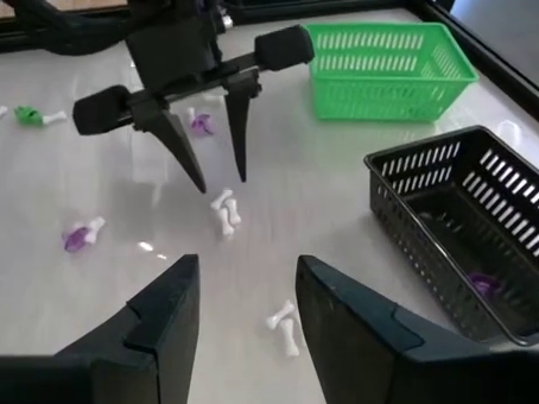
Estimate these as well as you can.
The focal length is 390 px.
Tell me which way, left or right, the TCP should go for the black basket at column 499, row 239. right
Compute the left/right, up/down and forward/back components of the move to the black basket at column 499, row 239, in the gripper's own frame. Right by 20.5cm / down by 6.9cm / forward by 17.5cm
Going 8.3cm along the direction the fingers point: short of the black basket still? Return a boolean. True
